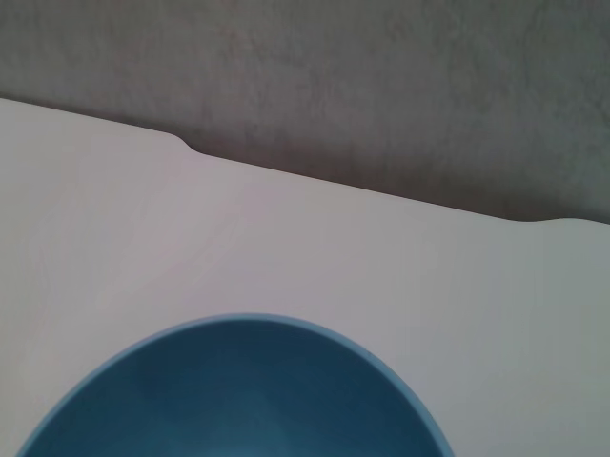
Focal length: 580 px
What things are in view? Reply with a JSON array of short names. ["bowl-like round object", "pale table-like surface", "mottled floor-like area"]
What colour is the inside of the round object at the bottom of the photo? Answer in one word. Blue
What distance separates the point at [280, 96] from the camera? Report lengths in cm. Roughly is fine. 55
Estimate depth: the point at [453, 135]. Report lengths in cm. Roughly is fine. 50
Out of the point at [258, 174] and the white table near [285, 238], which one is the farther away? point at [258, 174]
Give an estimate of the distance between the point at [280, 96] and the point at [146, 133]. Report lengths in cm. Roughly is fine. 18
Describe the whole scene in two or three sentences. A round, bowl-like object is partly in view at the bottom of the photo, resting on or held above a plain, pale surface. The pale surface has a slightly wavy edge, and beyond it is a plain, mottled area that looks like a floor. Nothing else can be seen on the surface.
